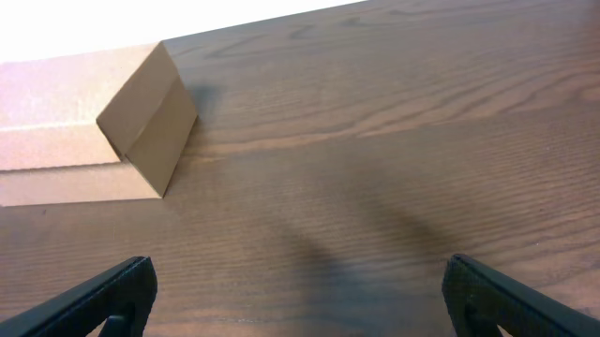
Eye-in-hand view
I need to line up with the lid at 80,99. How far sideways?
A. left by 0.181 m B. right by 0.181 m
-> A.
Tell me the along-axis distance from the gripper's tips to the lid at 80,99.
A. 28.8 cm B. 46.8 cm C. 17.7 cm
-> C.
